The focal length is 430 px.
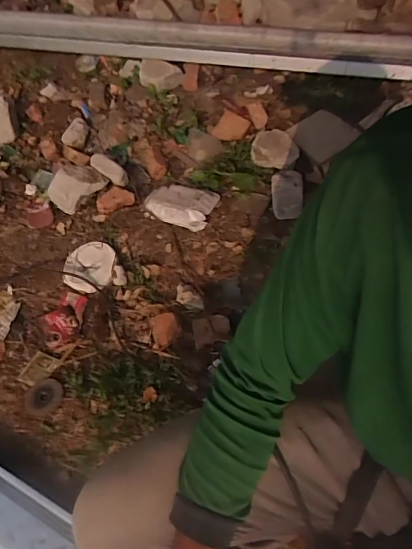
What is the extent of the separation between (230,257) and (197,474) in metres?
0.63

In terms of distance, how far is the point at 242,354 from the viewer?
459 millimetres

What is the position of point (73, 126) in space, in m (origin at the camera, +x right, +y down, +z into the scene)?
(-0.389, -0.436, 1.257)

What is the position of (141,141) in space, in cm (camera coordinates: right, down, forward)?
(-18.7, -38.5, 123.7)

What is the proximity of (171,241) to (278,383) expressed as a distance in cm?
66.2

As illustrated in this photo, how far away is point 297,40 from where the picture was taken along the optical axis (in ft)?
3.96

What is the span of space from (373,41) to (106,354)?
3.536 feet

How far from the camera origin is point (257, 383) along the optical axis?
45.7 cm

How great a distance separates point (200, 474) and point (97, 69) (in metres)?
1.34

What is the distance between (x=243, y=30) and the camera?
4.035 feet

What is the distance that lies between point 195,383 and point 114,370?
0.17 meters

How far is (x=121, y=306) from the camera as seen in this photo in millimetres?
996

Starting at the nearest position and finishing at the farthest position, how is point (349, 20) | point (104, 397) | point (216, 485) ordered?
point (216, 485), point (104, 397), point (349, 20)

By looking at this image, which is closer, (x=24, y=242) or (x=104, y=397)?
(x=104, y=397)

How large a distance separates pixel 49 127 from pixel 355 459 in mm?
1295

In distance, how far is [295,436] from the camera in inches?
20.55

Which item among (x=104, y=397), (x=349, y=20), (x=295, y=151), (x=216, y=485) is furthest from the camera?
(x=349, y=20)

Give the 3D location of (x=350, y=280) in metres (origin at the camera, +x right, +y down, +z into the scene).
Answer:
(0.107, 0.005, 0.315)

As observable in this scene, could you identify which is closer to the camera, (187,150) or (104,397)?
(104,397)

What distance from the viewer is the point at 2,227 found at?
3.766 ft

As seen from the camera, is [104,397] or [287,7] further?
[287,7]

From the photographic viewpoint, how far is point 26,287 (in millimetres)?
1031

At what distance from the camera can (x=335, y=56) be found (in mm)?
1166
